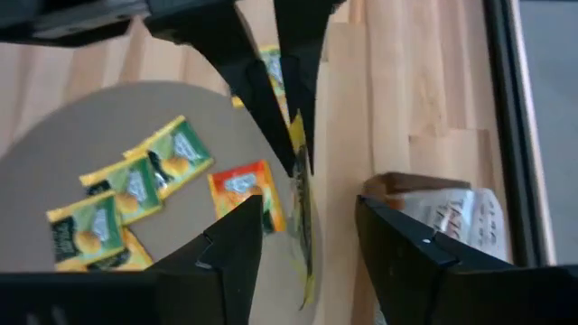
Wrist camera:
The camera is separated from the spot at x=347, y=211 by 30.0 cm.
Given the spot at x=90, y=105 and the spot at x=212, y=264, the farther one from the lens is the spot at x=90, y=105.
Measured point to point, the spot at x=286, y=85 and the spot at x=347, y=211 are 21.3 cm apart.
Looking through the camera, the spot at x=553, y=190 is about 31.9 cm away.
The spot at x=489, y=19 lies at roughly 33.8 cm from the camera.
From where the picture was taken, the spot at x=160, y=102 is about 33.1 cm away.
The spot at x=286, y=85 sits 11.2 cm from the camera.
